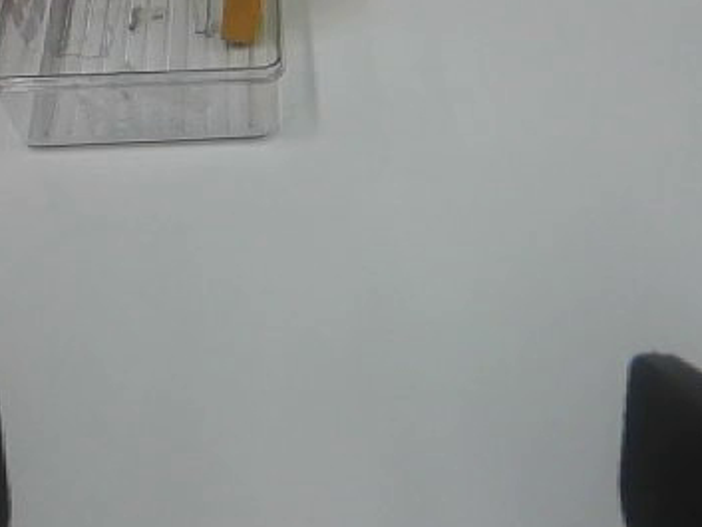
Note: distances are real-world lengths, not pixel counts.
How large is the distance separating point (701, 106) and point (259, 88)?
21.6 cm

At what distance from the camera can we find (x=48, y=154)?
1.513 feet

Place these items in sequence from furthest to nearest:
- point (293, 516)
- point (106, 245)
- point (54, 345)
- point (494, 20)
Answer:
point (494, 20)
point (106, 245)
point (54, 345)
point (293, 516)

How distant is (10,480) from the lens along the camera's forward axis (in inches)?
14.49

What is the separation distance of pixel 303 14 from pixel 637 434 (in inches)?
17.17

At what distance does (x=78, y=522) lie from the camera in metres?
0.36

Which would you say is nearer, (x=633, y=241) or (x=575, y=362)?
(x=575, y=362)

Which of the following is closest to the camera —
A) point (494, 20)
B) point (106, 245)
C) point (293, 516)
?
point (293, 516)

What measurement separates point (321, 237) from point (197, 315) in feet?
0.21

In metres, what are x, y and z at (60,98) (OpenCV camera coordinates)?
(-0.131, -0.074, 0.439)

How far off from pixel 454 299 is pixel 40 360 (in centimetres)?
17.0

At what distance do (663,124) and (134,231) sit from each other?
25.5 centimetres

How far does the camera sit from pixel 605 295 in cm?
42.3

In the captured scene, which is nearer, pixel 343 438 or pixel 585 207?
pixel 343 438

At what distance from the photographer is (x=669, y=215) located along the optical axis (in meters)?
0.45

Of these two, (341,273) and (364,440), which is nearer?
(364,440)

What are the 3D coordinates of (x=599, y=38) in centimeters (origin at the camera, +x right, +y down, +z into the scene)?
(12.9, -11.7, 51.7)

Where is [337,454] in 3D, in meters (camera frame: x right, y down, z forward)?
(-0.005, 0.071, 0.378)

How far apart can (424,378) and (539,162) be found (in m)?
0.13

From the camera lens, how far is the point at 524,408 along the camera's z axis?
0.39 m

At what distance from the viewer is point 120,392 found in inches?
15.33

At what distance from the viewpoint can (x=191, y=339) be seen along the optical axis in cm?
40.4

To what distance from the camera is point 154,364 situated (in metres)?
0.40
